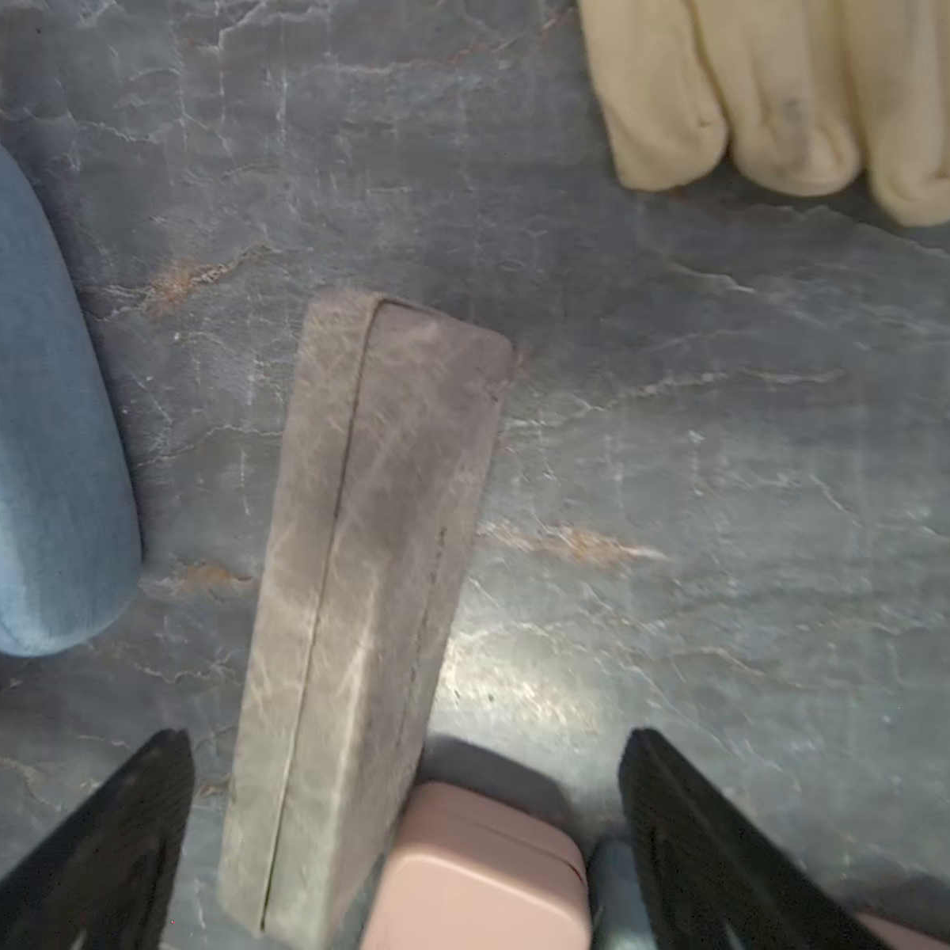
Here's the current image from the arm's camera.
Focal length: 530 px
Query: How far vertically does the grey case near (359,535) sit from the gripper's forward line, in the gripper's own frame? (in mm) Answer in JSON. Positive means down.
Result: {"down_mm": -21}
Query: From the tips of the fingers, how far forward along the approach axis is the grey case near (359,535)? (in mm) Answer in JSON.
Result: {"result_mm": 37}
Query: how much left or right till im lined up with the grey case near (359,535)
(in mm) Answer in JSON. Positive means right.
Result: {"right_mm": -10}
